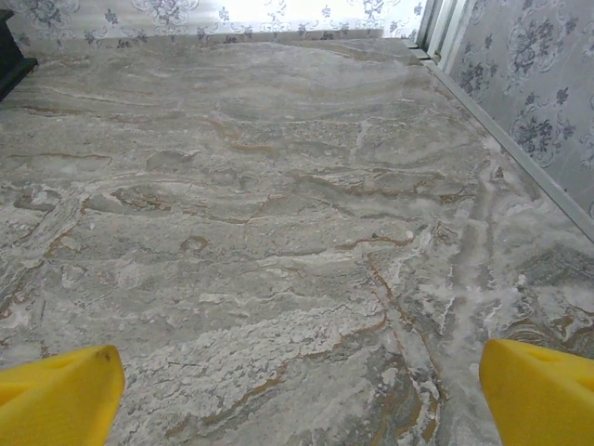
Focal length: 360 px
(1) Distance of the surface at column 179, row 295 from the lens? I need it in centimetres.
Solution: About 18.0 centimetres.
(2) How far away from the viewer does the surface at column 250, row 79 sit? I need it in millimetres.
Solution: Around 329 millimetres.
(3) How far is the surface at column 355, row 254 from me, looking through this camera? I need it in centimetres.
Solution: The depth is 20.2 centimetres.
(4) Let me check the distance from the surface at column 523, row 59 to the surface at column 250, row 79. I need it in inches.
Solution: Straight line: 10.5 inches.
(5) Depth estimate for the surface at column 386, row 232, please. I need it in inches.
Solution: Estimated at 8.4 inches.
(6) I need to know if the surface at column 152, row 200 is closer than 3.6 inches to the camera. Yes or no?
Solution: No
